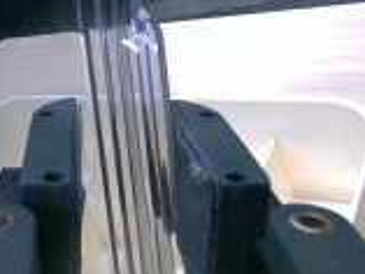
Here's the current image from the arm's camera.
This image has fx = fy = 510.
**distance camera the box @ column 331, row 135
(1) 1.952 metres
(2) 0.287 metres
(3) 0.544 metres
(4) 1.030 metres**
(2) 0.287 metres

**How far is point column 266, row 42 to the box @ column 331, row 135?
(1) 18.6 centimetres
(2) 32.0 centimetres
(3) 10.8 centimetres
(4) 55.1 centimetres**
(1) 18.6 centimetres

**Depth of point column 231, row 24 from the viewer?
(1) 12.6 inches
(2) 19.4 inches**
(2) 19.4 inches

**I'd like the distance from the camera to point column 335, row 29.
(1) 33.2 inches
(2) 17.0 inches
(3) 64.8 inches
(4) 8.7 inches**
(2) 17.0 inches

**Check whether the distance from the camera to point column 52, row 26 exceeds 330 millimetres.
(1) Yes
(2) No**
(2) No

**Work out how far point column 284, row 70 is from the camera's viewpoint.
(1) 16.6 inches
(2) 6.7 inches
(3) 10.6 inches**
(1) 16.6 inches

